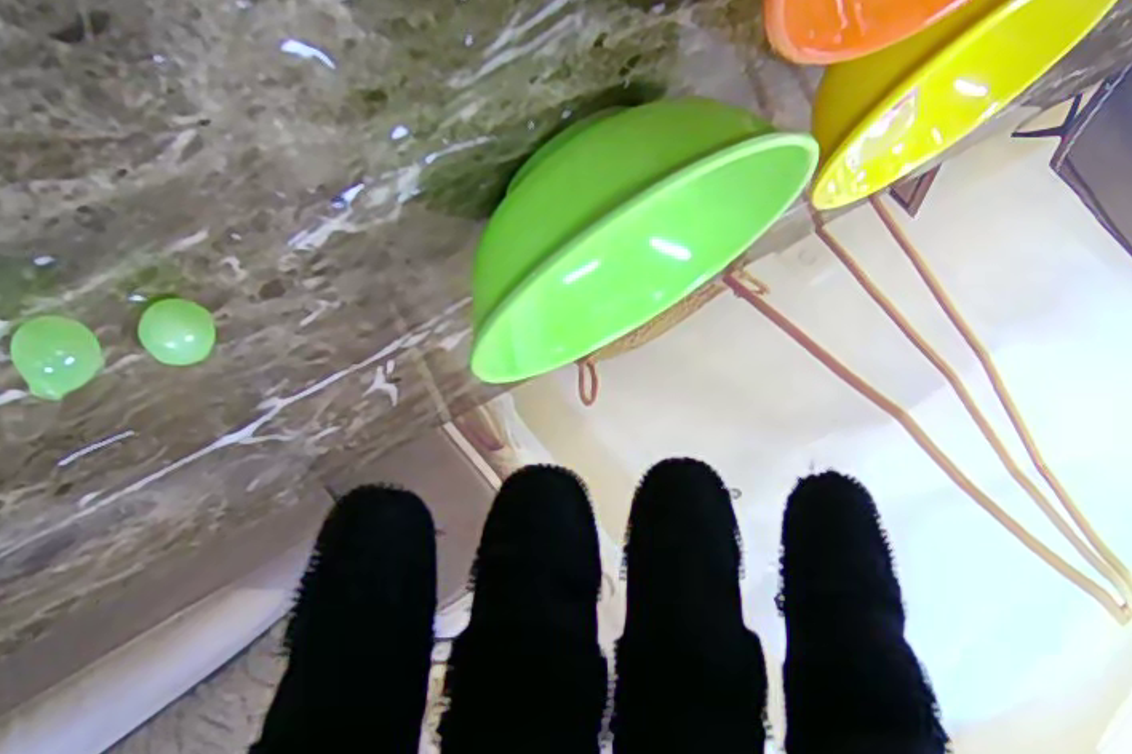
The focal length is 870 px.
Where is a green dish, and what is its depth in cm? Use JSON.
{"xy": [656, 189], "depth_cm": 25.6}
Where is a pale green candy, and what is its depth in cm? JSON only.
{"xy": [58, 357], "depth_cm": 22.3}
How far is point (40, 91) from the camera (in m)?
0.161
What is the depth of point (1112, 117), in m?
1.031
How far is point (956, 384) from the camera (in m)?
0.820
